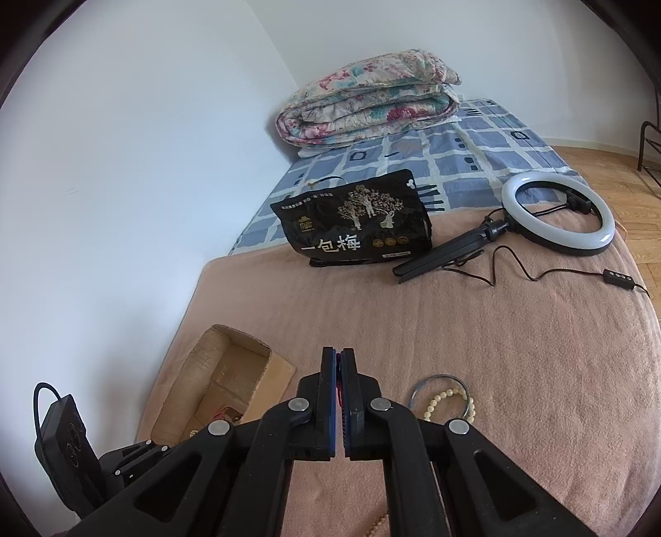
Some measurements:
The spot at pixel (270, 312) and the spot at pixel (252, 207) differ in depth, and the closer of them is the spot at pixel (270, 312).
In this image, the depth of the spot at pixel (486, 96) is roughly 35 inches.
The spot at pixel (424, 79) and the spot at pixel (481, 478) differ in depth, and the closer of them is the spot at pixel (481, 478).
Looking through the camera, the spot at pixel (279, 115) is about 32 inches away.
In camera coordinates, the spot at pixel (431, 111) has a depth of 29 inches.
